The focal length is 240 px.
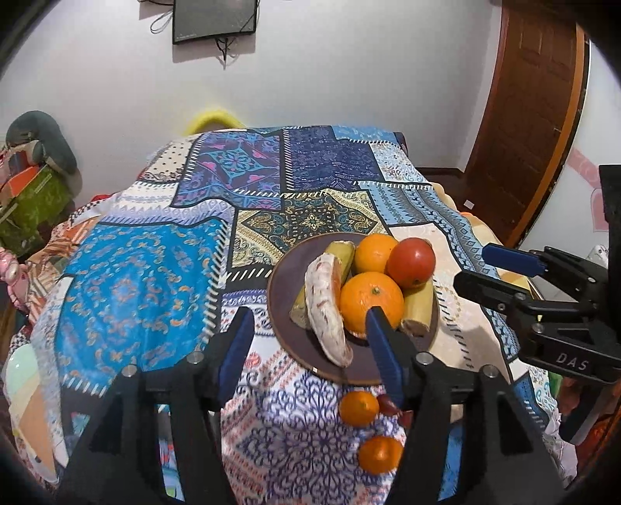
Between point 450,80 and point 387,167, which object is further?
point 450,80

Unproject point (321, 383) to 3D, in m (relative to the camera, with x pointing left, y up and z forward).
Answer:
(-0.009, -0.122, 0.195)

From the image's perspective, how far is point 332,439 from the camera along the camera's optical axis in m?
0.156

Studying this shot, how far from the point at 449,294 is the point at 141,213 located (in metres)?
0.482

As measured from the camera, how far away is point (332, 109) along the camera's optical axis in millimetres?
1223

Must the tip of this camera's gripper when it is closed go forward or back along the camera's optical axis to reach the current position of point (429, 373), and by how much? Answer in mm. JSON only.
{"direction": "back", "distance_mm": 64}

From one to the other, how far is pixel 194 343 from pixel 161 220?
0.675ft

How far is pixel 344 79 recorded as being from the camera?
110.1cm

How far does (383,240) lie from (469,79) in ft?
6.780

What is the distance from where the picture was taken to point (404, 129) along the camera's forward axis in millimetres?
1469

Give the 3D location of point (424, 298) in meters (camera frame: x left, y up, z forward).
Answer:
(-0.117, -0.050, 0.225)

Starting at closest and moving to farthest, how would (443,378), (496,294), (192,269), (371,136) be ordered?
(443,378), (496,294), (192,269), (371,136)

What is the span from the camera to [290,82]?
3.399ft

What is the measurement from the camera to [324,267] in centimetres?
20.4

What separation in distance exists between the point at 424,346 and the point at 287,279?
16.6 centimetres

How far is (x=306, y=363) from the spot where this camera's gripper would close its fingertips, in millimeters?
92

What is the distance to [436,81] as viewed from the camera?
1.214 metres

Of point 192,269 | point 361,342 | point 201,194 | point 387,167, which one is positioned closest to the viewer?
point 361,342

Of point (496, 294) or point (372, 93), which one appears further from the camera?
point (372, 93)

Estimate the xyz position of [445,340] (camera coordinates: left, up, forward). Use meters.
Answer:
(-0.157, -0.105, 0.233)

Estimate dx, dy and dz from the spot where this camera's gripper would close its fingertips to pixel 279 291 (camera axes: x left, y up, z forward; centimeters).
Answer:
(3.3, -0.8, 11.9)

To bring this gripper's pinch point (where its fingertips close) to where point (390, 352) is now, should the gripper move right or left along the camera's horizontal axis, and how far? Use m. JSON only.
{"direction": "right", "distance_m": 0.030}

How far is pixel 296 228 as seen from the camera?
0.359 metres

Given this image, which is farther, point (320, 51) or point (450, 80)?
point (450, 80)

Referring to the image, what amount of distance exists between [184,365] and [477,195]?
2371 millimetres

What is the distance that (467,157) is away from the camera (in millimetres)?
1789

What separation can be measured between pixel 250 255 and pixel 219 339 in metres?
0.214
